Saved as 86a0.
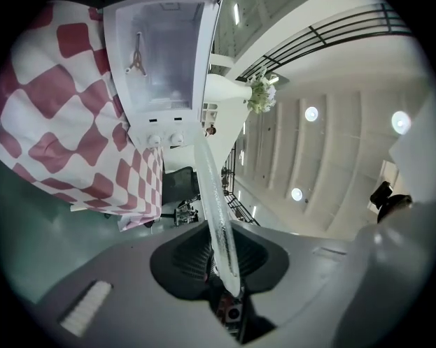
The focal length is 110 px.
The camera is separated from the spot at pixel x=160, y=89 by 10 inches.
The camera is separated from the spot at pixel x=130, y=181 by 11 inches.
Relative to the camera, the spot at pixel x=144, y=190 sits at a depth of 16 inches.
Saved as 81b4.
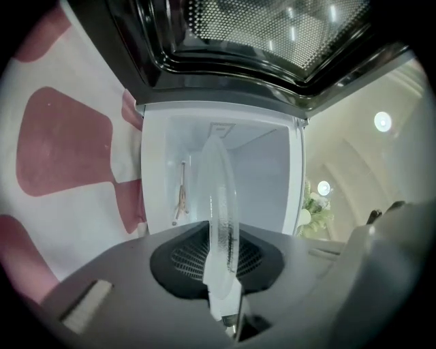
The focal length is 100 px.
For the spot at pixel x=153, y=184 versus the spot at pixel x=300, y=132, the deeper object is the spot at pixel x=300, y=132.
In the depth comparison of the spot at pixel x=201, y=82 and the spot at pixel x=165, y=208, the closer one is the spot at pixel x=201, y=82.
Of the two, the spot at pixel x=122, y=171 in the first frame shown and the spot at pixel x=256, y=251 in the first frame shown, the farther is the spot at pixel x=122, y=171 in the first frame shown.
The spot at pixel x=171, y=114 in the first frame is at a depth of 11 inches.
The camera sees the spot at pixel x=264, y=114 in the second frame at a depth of 5 inches.
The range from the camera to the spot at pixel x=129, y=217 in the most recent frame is 4 inches.
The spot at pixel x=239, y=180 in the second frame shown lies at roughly 14 inches from the camera.
